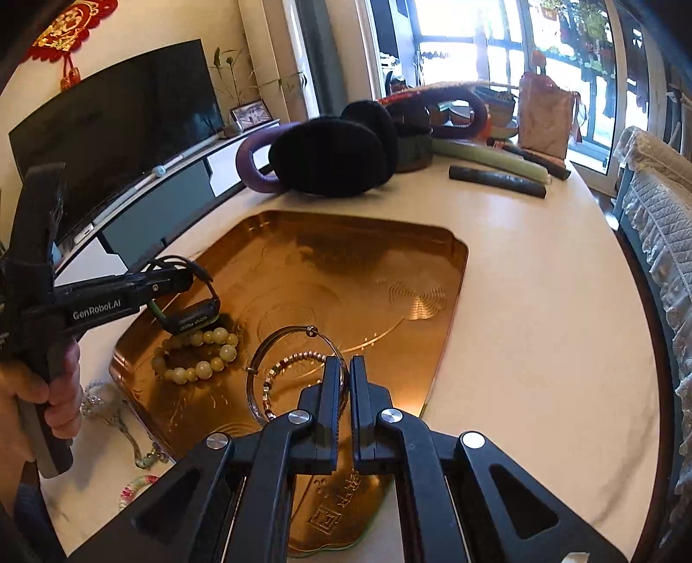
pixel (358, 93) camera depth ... 1573mm.
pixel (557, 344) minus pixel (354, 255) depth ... -96mm.
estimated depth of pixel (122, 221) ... 774mm.
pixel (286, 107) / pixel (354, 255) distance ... 1629mm.
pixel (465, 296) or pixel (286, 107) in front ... Pixel (465, 296).
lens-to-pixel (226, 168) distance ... 1156mm.
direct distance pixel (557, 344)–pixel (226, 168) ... 1435mm.
